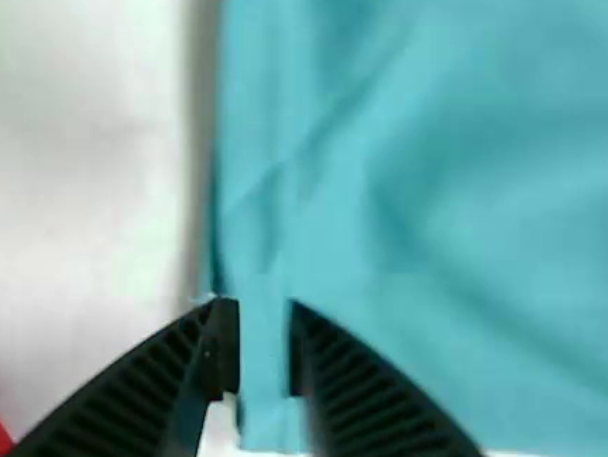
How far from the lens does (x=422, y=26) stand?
168 mm

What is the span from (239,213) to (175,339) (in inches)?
2.73

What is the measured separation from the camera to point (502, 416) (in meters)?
0.19

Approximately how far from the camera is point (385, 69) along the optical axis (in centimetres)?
16.9

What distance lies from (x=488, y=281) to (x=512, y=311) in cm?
1.1

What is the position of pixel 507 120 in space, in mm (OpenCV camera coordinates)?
(54, -29, 174)

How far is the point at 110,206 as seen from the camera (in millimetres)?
182

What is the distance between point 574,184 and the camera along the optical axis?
0.18 metres

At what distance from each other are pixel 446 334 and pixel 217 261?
7.0 centimetres

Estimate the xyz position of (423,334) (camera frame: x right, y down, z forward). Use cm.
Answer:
(3.5, 3.1, 18.9)

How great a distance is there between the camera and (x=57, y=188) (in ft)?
0.59

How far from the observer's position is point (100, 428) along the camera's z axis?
0.298 ft

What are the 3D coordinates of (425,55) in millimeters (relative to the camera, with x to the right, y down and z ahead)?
(32, -45, 170)

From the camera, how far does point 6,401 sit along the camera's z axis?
196 millimetres

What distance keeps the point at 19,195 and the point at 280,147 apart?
78mm

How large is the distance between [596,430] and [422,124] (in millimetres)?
105

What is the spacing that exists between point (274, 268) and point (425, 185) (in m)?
0.05

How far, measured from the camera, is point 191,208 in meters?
0.18
